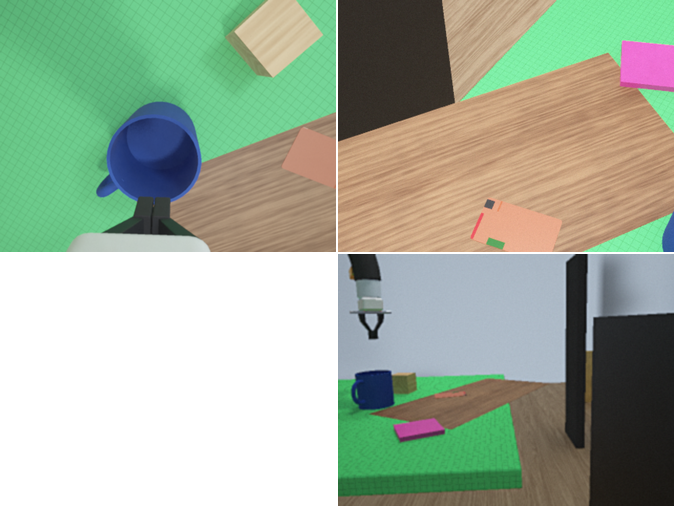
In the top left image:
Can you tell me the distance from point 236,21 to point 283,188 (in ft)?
0.66

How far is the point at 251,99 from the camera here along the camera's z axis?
12.39 inches

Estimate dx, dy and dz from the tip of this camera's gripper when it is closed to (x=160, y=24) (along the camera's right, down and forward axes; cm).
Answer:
(0.0, -16.1, 13.4)

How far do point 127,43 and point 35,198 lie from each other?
8.88 inches

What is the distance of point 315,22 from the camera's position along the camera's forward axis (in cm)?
29.4

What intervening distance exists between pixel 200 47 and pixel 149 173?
0.498 ft

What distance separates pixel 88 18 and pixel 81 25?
0.01m

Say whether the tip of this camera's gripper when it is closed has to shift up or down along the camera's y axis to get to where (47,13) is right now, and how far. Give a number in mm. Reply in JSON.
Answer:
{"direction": "up", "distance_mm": 174}

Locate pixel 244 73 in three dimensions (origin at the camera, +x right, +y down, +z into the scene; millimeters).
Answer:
(85, -58, 309)

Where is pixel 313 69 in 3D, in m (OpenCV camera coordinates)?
(0.159, -0.061, 0.305)

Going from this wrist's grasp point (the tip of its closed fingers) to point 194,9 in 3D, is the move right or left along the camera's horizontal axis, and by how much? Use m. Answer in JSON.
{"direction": "right", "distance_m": 0.037}

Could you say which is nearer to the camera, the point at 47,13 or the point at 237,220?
the point at 47,13

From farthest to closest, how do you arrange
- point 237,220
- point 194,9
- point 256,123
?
point 237,220
point 256,123
point 194,9

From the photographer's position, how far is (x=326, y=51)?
0.30 metres

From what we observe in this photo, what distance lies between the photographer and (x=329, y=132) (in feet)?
1.05

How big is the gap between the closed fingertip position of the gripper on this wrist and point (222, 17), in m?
0.22

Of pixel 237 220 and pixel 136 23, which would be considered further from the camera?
pixel 237 220

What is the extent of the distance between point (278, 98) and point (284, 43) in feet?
0.26

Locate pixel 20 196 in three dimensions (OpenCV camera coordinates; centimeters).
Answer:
(-18.8, 8.9, 35.4)

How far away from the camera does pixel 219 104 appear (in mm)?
318

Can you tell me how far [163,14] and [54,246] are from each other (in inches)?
12.64

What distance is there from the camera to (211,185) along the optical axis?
1.112 feet

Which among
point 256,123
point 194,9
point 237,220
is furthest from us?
point 237,220

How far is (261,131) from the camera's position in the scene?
1.057 feet

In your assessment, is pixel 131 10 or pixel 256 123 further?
pixel 256 123

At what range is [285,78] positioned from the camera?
308 millimetres

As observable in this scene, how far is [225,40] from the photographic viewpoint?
30.2 centimetres
